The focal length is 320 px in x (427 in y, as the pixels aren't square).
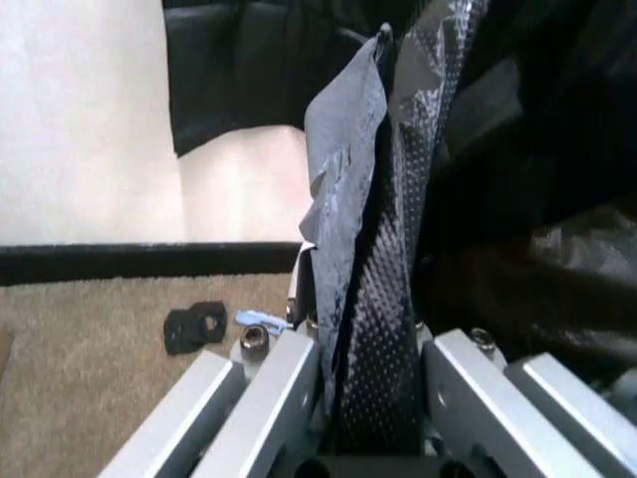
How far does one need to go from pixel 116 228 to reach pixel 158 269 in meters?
0.08

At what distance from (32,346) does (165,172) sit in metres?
0.23

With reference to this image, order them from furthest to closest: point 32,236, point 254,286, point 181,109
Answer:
point 254,286
point 32,236
point 181,109

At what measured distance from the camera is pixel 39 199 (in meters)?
0.40

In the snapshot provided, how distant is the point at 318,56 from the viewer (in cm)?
39.8

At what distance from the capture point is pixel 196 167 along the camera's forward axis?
442mm

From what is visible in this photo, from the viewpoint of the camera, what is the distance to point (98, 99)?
360 millimetres

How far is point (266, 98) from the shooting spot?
0.41 metres

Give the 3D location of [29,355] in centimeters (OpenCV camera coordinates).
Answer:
(-35.5, 10.4, 39.5)

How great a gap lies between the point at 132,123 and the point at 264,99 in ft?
0.52

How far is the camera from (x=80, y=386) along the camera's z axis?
39.1 cm

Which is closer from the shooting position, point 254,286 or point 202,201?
point 202,201

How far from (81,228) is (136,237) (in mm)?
68

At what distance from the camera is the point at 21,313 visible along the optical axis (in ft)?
1.38

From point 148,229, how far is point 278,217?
0.19m

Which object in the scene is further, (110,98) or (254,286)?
(254,286)

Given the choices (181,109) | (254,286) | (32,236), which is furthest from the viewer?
(254,286)

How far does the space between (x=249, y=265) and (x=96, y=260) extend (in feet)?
0.73

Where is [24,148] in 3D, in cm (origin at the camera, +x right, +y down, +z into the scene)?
(-33.2, -7.9, 36.2)

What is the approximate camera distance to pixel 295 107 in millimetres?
432

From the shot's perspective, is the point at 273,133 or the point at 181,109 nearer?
the point at 181,109

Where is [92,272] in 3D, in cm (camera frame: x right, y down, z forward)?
(-32.7, 3.3, 46.6)

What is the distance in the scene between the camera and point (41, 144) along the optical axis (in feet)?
1.20
